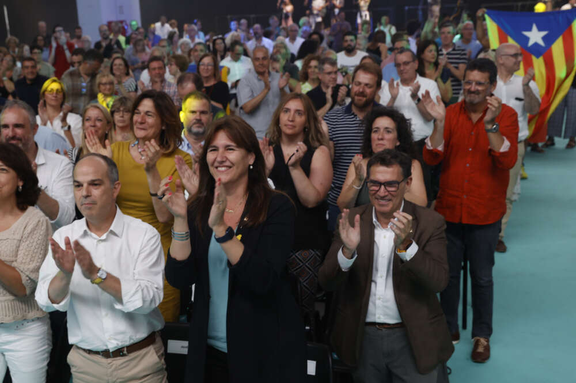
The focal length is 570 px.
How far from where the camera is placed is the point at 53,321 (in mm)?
3049

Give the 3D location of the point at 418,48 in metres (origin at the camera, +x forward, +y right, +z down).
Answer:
(5.84, 1.35, -1.48)

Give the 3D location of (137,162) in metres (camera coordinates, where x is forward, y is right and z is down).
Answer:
(2.90, -0.77, -0.15)

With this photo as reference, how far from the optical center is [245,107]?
5414 mm

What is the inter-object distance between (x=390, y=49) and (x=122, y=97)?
5.32 metres

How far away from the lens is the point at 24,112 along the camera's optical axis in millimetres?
3135

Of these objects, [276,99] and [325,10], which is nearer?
[276,99]

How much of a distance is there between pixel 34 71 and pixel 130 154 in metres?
4.67

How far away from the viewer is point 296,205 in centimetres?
309

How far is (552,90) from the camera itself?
5.70 meters

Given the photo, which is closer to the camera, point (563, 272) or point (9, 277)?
point (9, 277)

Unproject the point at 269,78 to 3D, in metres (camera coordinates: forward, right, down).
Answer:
(5.71, -0.19, -1.15)

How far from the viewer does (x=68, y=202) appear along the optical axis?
300 cm

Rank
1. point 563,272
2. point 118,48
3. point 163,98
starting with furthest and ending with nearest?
1. point 118,48
2. point 563,272
3. point 163,98

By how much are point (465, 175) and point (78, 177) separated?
7.07 ft

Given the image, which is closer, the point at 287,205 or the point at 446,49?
the point at 287,205

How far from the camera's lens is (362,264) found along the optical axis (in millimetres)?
2447

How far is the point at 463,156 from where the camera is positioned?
3283 mm

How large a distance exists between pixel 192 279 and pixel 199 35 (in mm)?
13770

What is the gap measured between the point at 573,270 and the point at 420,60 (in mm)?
2512

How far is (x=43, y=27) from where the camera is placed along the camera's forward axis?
13.6 m

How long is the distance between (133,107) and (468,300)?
2.75m

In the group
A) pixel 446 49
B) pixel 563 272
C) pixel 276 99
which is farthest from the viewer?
pixel 446 49
